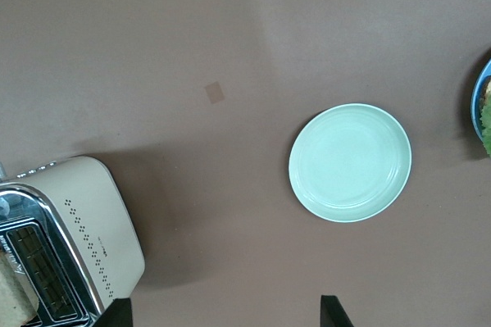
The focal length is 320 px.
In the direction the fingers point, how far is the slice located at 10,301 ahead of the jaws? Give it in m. ~0.232m
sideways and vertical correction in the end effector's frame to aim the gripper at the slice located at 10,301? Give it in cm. Left by 29.7cm; down by 10.9cm
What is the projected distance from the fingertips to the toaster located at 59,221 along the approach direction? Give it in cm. ~22.3cm
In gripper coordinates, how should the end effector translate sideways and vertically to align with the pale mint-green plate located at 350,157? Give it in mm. Right by 179mm; up by 73mm
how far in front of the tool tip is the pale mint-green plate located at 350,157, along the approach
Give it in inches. ~14.6in
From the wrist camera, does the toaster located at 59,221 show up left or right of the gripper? Left
